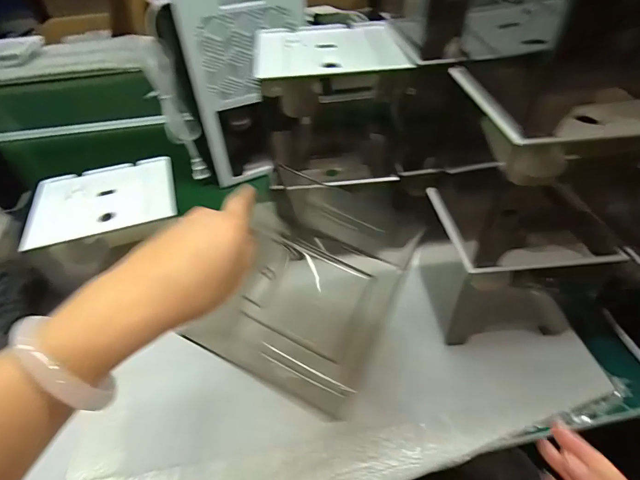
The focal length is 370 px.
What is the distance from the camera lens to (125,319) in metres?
0.206

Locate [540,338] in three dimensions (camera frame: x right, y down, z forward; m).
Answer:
(0.277, 0.123, 0.461)

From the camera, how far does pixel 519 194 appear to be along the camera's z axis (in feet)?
1.439

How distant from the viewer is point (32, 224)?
0.425 m

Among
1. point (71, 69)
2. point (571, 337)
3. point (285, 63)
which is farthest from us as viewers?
point (71, 69)

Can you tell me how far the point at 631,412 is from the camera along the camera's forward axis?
401 mm

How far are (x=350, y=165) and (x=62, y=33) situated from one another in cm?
185.6

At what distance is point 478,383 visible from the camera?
0.420 metres

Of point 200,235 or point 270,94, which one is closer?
point 200,235

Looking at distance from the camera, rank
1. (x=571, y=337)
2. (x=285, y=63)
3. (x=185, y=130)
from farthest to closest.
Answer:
(x=185, y=130) → (x=571, y=337) → (x=285, y=63)

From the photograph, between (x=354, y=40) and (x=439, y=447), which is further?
(x=354, y=40)

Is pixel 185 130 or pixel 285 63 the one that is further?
pixel 185 130

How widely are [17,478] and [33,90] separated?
171.3cm

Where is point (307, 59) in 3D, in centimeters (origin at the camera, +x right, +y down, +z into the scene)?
(-1.4, -19.9, 40.6)

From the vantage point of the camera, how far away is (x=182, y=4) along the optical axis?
51.5cm

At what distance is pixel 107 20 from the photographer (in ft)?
5.675

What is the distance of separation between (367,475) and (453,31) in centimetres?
44.4

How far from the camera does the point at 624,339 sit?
45.7 cm

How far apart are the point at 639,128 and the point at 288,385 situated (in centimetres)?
38.0

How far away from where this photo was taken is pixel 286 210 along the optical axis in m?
0.500

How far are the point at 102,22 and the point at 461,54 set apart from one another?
1.961 meters

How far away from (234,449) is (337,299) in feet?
0.649

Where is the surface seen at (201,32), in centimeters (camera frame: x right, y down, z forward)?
(-17.7, -31.1, 54.9)
